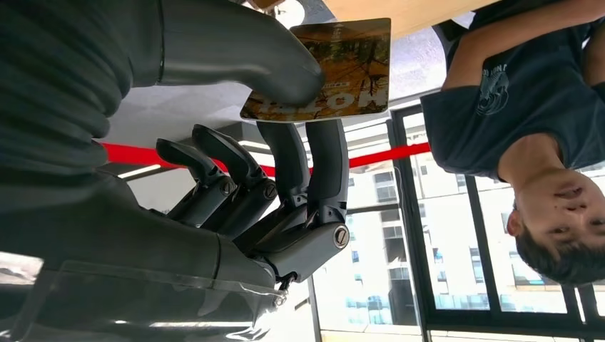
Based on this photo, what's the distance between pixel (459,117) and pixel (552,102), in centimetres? roughly 15.8 centimetres
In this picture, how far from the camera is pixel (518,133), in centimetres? roughly 60.4 centimetres
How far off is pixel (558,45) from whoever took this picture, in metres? roughly 0.607 metres
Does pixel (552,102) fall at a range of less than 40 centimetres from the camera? no
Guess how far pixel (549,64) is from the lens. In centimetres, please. roughly 60.3 centimetres
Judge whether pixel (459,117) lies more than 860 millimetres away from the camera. no
